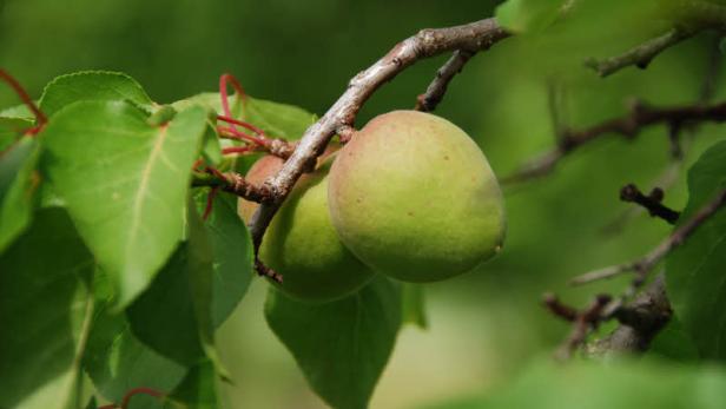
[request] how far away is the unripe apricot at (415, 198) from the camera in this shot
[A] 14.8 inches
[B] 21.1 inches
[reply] [A] 14.8 inches
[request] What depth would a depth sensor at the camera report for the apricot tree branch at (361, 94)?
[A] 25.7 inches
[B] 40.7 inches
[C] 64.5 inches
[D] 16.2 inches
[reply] [D] 16.2 inches
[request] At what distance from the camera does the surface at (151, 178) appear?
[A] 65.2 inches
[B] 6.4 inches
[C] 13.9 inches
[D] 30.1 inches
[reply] [C] 13.9 inches
